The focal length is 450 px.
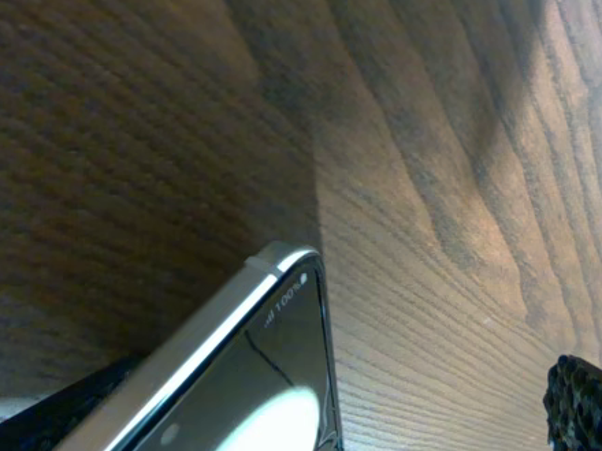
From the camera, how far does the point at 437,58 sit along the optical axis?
0.327ft

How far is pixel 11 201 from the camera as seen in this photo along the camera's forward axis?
0.07 m

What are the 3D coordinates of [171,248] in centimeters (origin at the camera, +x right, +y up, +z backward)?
(-2.5, -0.4, -9.1)

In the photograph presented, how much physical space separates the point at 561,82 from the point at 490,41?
3.7cm

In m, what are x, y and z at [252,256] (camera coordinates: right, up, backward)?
(-0.010, -0.007, -0.100)

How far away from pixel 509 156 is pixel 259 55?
0.281ft

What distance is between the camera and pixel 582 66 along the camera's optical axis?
12.6cm

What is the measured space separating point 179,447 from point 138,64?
0.07 metres

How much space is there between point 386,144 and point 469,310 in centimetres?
8.5

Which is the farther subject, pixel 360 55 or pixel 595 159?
pixel 595 159

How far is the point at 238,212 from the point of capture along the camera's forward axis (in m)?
0.09

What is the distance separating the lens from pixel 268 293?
92 millimetres

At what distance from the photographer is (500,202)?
0.14 m

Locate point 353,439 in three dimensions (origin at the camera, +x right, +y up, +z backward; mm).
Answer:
(19, -77, -159)

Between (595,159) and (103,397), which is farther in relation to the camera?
(595,159)

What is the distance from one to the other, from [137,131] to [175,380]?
0.04 metres

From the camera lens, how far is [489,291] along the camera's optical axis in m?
0.16

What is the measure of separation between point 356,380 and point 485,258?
0.06 metres

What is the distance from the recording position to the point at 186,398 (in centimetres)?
8.0

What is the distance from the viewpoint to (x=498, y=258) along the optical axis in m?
0.15

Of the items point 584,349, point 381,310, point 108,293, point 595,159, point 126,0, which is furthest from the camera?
point 584,349

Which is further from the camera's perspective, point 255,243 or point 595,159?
point 595,159

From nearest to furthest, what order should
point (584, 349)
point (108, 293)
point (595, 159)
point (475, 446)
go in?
1. point (108, 293)
2. point (595, 159)
3. point (475, 446)
4. point (584, 349)
